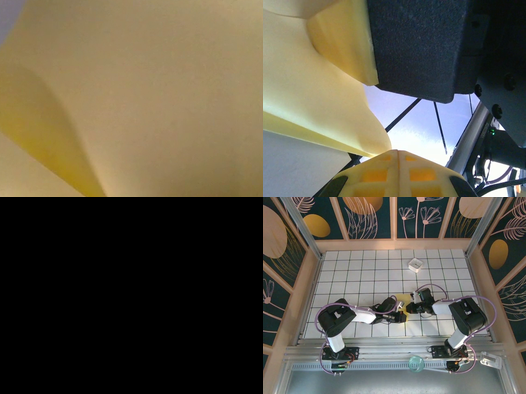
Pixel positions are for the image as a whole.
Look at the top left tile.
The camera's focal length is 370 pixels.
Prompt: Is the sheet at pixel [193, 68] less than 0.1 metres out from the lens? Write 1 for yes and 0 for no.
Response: 1

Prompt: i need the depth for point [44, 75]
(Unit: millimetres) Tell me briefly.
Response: Looking through the camera, point [44, 75] is about 119 millimetres away.

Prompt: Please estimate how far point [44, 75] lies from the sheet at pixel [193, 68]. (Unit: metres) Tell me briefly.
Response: The distance from point [44, 75] to the sheet at pixel [193, 68] is 0.054 metres.

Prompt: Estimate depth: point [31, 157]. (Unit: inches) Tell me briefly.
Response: Along the camera's viewing axis, point [31, 157] is 4.7 inches out.

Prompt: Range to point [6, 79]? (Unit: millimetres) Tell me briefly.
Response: Along the camera's viewing axis, point [6, 79] is 132 millimetres out.

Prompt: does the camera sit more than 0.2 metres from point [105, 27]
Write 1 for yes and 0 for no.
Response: 0

